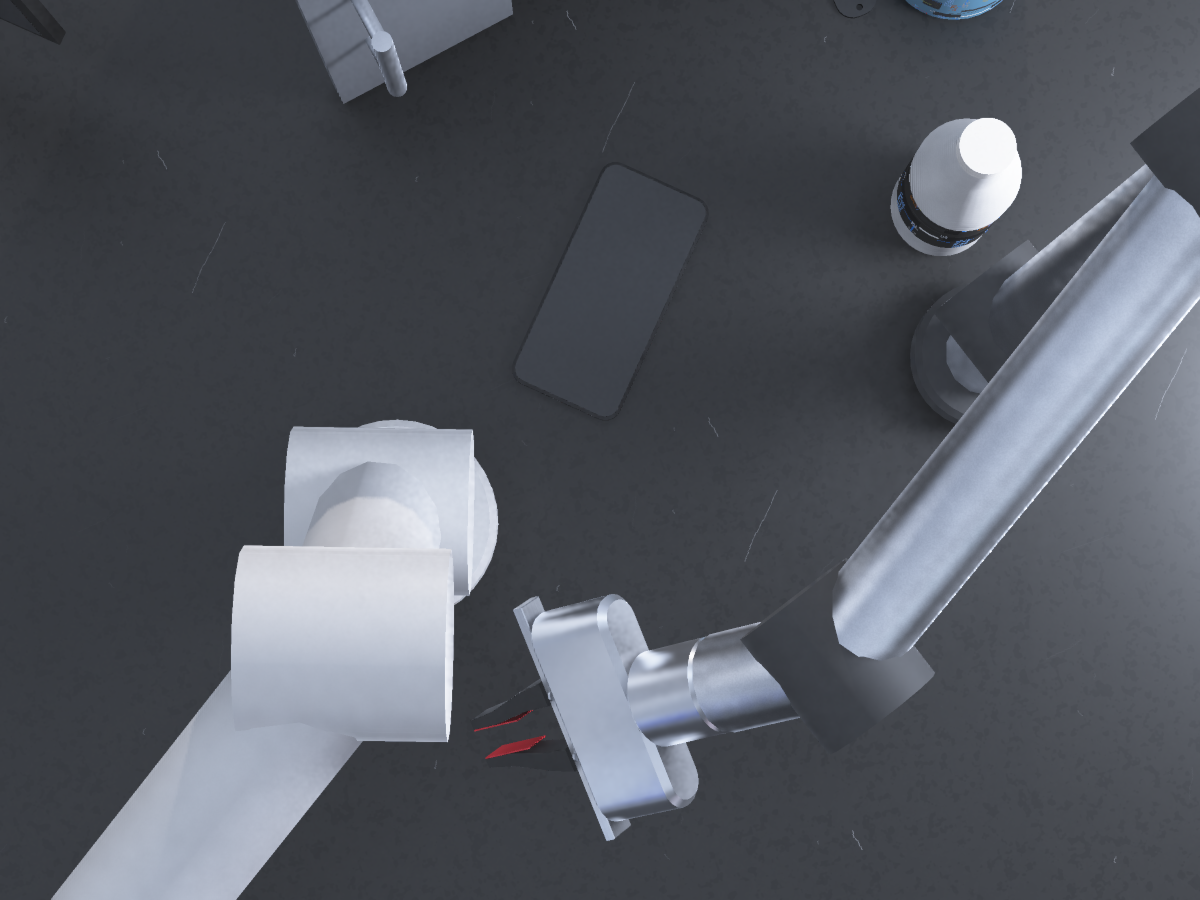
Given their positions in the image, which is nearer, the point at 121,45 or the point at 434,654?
the point at 434,654

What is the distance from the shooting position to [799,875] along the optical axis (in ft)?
6.308

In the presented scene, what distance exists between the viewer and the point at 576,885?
1922 mm

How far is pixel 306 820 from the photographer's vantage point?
6.311 ft

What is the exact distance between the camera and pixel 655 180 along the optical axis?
1.940 m

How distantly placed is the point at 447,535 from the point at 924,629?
0.296 metres

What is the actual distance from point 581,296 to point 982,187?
283 millimetres

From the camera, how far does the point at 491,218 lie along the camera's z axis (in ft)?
6.386

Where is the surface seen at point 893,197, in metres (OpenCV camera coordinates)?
(0.174, -0.149, 1.931)

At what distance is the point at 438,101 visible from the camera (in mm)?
1951

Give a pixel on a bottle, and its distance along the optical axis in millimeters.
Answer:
(956, 185), 1772 millimeters

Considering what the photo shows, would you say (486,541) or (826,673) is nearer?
(826,673)

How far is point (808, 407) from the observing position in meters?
1.940

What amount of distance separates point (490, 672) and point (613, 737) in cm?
28.6

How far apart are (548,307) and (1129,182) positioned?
19.99 inches

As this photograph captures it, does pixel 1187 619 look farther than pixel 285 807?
Yes

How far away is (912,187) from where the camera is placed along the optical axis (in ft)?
5.982

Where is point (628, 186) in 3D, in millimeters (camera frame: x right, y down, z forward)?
(17, -157, 1940)
